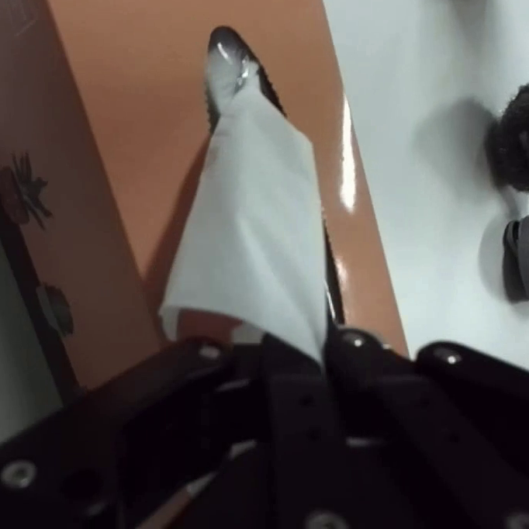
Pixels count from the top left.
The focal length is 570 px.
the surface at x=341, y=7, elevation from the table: 0.000 m
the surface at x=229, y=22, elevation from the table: 0.124 m
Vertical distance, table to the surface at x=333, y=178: 0.125 m
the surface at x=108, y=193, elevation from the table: 0.121 m
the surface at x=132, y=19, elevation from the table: 0.123 m
